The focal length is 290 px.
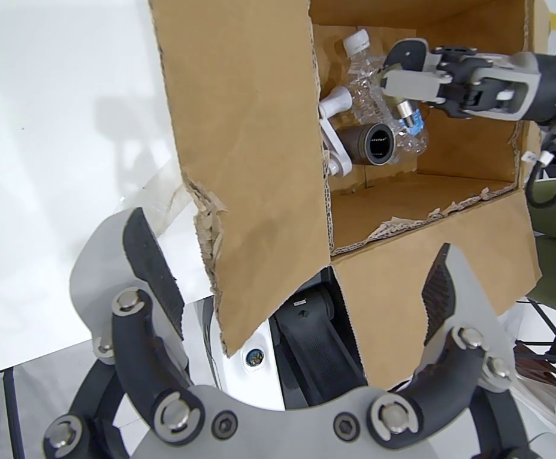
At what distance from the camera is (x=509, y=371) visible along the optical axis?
0.074 metres

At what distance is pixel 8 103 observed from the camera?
0.240 m

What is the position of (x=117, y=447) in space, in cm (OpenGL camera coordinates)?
(-4.1, -5.6, -7.2)

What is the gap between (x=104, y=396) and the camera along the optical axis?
0.254 feet

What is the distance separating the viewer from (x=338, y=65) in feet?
1.203

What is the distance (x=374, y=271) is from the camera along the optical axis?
242mm

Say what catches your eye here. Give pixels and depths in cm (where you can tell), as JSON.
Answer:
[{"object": "dark cylinder", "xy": [369, 143], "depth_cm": 32.7}, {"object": "clear water bottle", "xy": [366, 76]}]

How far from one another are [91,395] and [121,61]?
0.992 feet

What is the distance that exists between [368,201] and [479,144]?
0.174 m

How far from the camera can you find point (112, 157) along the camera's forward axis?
28.7 cm

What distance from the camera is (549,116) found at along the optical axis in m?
0.227

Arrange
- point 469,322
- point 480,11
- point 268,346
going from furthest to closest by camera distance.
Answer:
point 268,346 → point 480,11 → point 469,322

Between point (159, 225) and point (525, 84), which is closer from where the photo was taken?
point (525, 84)

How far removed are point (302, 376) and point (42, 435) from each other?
0.901m

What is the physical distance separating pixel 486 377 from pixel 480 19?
43.6cm

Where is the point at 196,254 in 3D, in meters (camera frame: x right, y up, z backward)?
(-0.099, -0.031, -0.350)

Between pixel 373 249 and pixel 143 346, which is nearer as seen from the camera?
pixel 143 346

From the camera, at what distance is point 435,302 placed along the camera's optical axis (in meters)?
0.098
